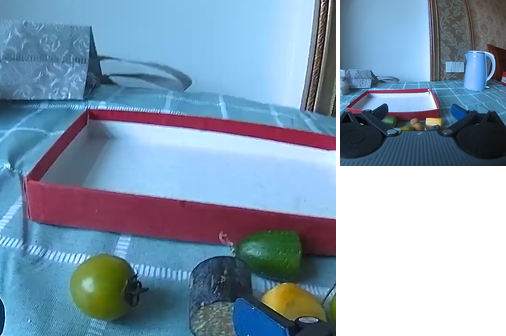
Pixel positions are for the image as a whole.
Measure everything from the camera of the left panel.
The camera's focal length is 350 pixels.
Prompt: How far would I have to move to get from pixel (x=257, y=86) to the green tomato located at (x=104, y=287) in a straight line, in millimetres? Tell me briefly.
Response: The Euclidean distance from pixel (x=257, y=86) to the green tomato located at (x=104, y=287) measures 711mm.

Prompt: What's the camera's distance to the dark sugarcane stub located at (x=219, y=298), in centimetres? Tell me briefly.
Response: The dark sugarcane stub located at (x=219, y=298) has a depth from the camera of 15.8cm.

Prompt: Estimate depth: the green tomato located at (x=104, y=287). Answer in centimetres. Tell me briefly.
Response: Seen from the camera, the green tomato located at (x=104, y=287) lies at a depth of 16.2cm.

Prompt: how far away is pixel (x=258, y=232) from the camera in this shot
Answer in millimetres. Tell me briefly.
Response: The z-distance from the camera to pixel (x=258, y=232) is 224mm.

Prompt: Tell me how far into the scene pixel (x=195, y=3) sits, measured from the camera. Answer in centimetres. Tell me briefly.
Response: Along the camera's viewing axis, pixel (x=195, y=3) is 72.2cm out.

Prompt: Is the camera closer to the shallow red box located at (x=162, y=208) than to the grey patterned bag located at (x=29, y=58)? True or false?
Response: True.

